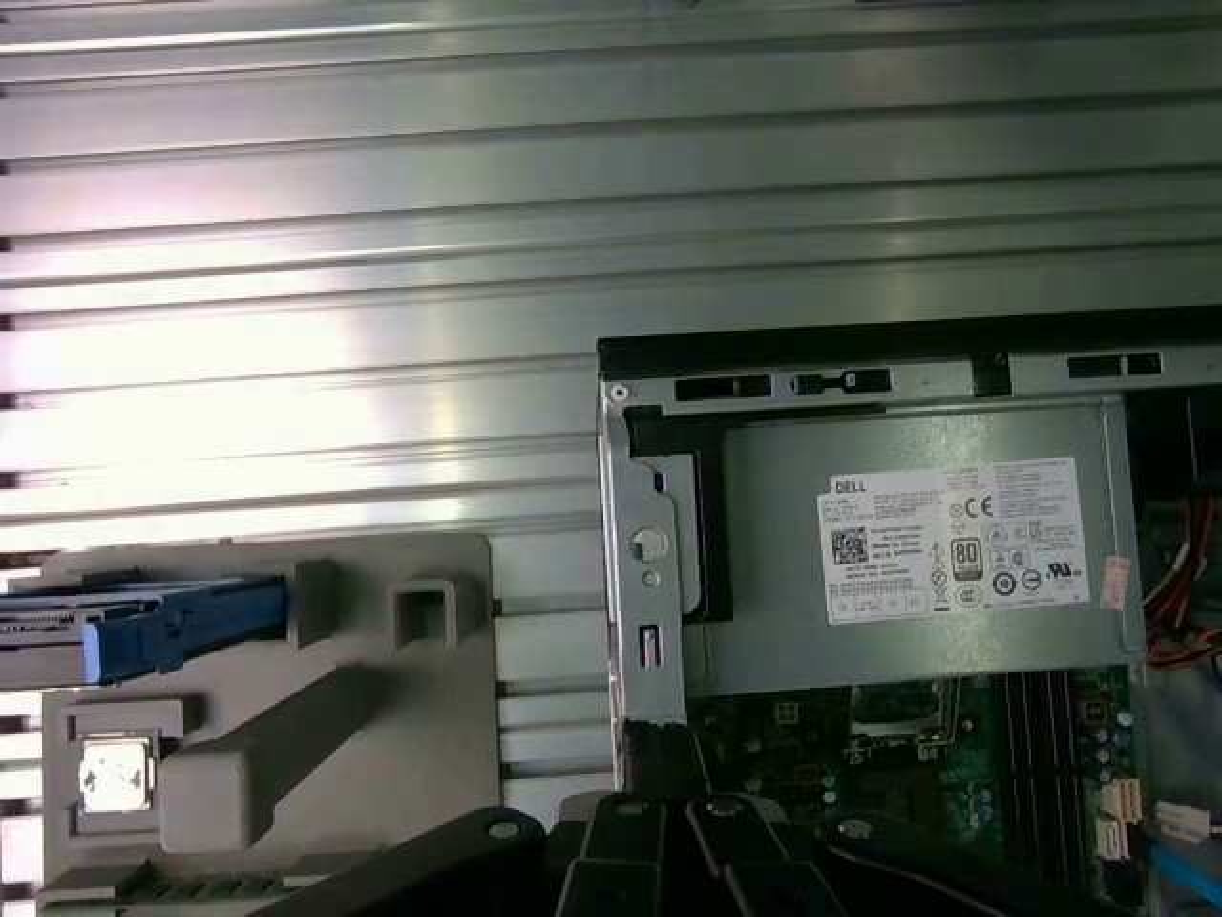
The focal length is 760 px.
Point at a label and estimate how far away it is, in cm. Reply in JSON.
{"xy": [986, 535], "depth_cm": 21.8}
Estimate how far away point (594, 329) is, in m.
0.379
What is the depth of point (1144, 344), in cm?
21.2
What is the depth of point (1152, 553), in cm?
33.5
